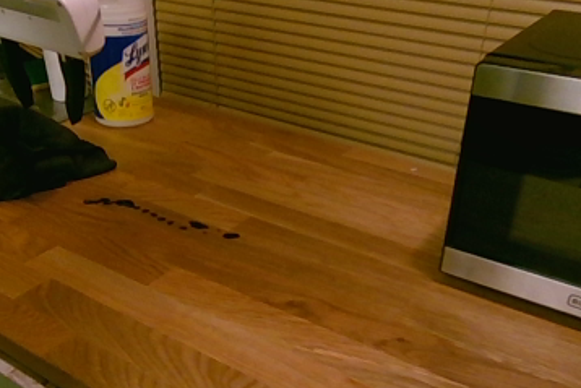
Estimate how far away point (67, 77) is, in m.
0.744
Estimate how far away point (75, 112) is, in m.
0.779
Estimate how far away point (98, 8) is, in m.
0.694
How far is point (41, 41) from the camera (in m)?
0.724
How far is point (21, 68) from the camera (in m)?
0.801
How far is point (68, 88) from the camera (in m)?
0.754
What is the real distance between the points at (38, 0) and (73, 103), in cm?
12.2
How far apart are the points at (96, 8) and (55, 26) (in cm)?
4.9
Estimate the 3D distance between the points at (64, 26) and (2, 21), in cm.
10.4
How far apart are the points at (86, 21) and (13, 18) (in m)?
0.106
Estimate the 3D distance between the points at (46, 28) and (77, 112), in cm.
10.8
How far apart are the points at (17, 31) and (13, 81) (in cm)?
8.5
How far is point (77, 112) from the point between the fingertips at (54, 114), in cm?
5.2
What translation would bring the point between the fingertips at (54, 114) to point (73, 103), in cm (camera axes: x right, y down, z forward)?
3.8, -0.4, -4.8
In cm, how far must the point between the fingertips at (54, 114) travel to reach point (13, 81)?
6.3
